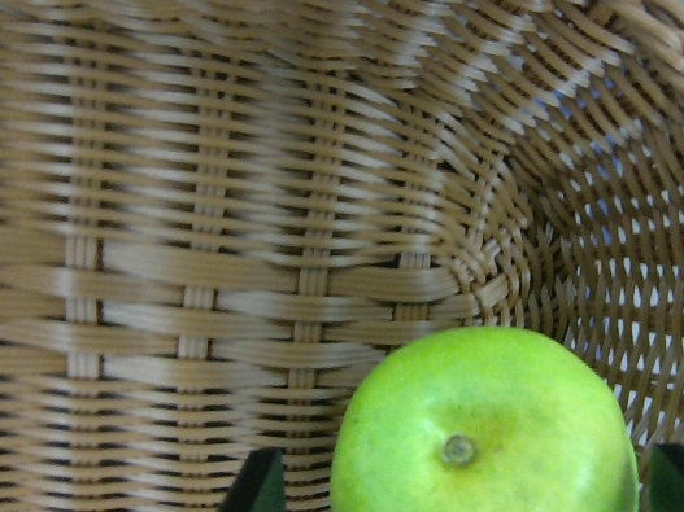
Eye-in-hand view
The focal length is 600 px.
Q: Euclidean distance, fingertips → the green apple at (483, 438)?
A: From the end effector fingertips to the green apple at (483, 438) it is 1.4 centimetres.
